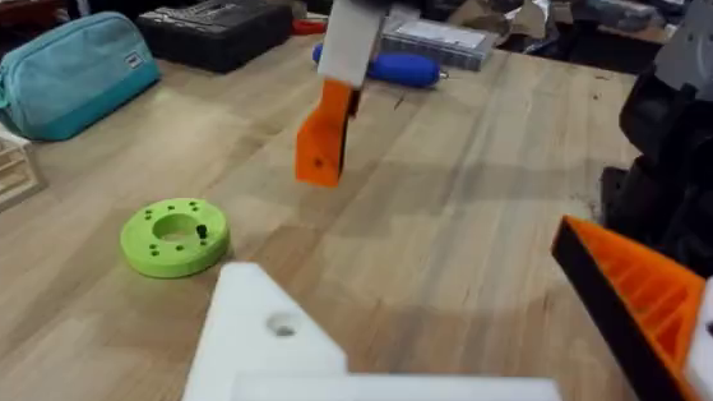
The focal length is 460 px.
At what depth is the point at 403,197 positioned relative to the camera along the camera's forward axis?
19.47 inches

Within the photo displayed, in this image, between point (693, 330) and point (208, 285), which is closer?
point (693, 330)

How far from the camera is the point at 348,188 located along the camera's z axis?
49.9 centimetres

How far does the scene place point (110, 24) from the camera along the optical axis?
0.61m

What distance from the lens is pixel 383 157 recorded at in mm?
557

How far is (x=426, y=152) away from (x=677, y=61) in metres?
0.27

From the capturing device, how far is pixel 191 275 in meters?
0.38

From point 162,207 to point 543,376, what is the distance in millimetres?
341

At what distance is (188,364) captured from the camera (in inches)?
12.35

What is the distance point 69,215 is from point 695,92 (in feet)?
1.75

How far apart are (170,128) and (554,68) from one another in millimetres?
669

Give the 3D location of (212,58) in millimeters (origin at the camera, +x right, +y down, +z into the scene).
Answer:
(-220, -216, 708)

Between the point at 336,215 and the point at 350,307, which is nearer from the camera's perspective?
the point at 350,307

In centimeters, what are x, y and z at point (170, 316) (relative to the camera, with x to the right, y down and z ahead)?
(-14.1, 8.7, 34.5)

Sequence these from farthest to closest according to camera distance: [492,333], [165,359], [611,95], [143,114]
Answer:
[611,95]
[143,114]
[492,333]
[165,359]

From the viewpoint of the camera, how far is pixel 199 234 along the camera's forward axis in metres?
0.39

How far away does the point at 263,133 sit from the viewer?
580 mm

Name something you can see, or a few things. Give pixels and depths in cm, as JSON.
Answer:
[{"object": "holder", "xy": [264, 349], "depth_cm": 11.3}, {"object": "teal pouch", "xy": [68, 72], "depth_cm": 53.6}]
